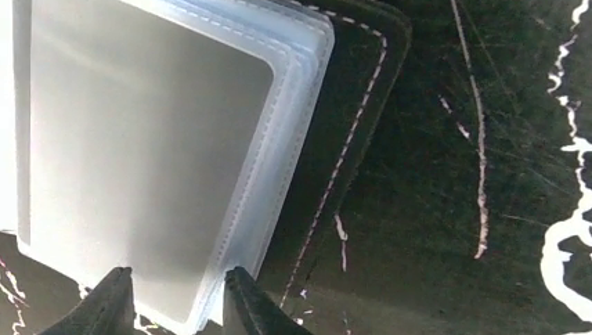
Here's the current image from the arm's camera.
* **the point at <130, 168> z-depth:** 13.1 cm
* **the point at <262, 32> vs the point at <32, 119> nearer:** The point at <262, 32>
* **the point at <198, 53>–the point at <555, 107> distance:** 6.0 cm
* **the point at <511, 132> distance from lens:** 11.2 cm
* **estimated depth of the point at <198, 53>:** 10.8 cm
